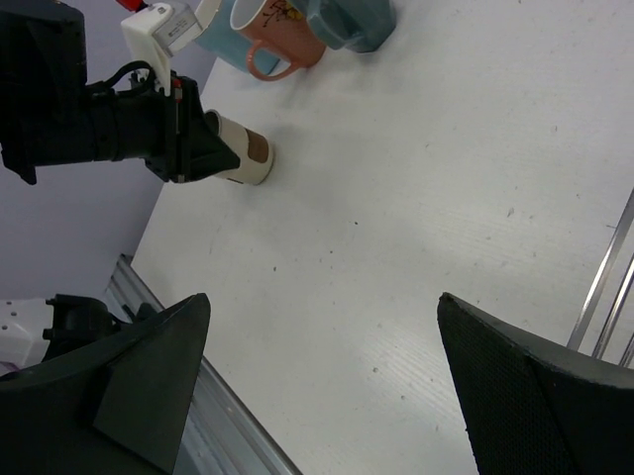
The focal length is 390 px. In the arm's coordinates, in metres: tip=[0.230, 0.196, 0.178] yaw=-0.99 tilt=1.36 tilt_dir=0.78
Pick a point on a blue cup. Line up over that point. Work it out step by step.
Blue cup: pixel (358, 25)
Spot straight below the gripper: (492, 341)
Offset right in the picture: about -0.062 m
Offset up in the picture: about 0.312 m
Picture right, in the arm's axes = (cos(yaw), sin(yaw)) = (cos(-0.99), sin(-0.99)) = (0.549, -0.836)
Picture up, in the arm's axes = (-sin(yaw), cos(yaw)) = (0.836, 0.549)
Move = offset right * picture right + offset up * picture up = -0.062 * (0.549, -0.836) + 0.312 * (0.836, 0.549) = (0.227, 0.223) m
New position = tip + move = (0.230, 0.196) + (0.227, 0.223) = (0.457, 0.419) m
Length of the move = sqrt(0.227^2 + 0.223^2) = 0.318 m
Lined up before the move (within 0.02 m)? 0.318 >= 0.02, so no
